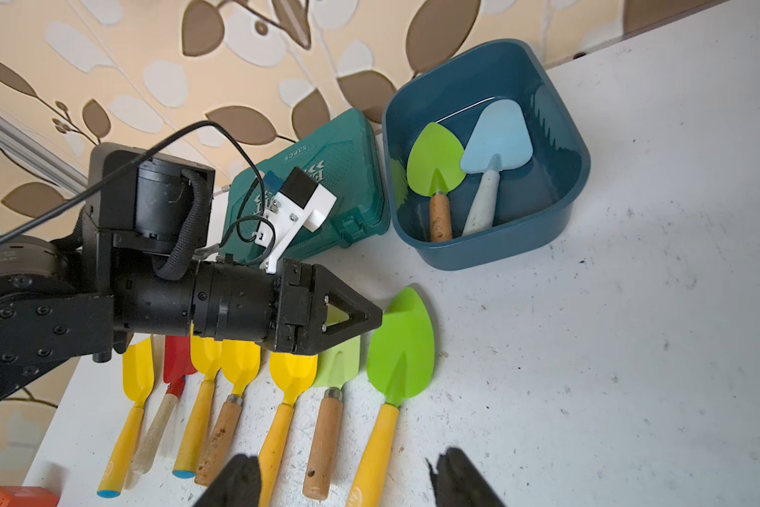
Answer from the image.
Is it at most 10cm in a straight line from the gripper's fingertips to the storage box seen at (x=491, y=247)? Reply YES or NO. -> NO
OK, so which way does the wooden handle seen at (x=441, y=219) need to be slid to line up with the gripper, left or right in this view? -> left
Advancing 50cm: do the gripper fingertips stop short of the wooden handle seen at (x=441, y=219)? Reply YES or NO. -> NO
